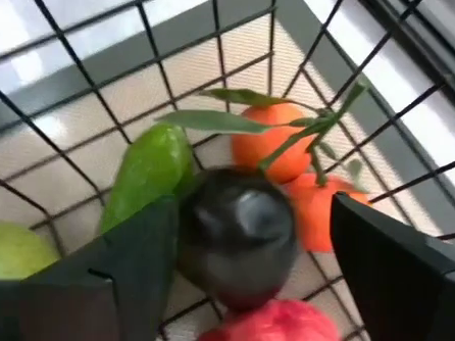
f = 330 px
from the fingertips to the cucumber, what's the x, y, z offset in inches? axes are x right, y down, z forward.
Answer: (-1.8, -0.4, 1.7)
